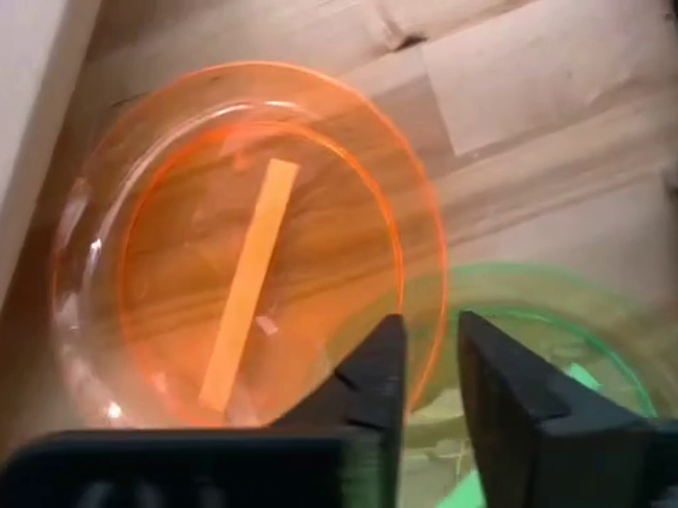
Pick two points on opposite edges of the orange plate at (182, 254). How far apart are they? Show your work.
Physical size ≈ 16.6 cm
Edge pixels: (56, 246), (444, 241)
Size in the image = √((444 − 56)² + (246 − 241)²) = 388 px
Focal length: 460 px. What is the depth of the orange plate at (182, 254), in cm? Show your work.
Distance = focal length × physical size ÷ size in the image = 460 × 16.6 ÷ 388 = 19.7 cm
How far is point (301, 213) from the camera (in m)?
0.183
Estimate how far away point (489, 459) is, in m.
0.081
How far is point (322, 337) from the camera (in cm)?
18.4
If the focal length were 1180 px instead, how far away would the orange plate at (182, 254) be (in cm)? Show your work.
Distance = focal length × physical size ÷ size in the image = 1180 × 16.6 ÷ 388 = 50.5 cm
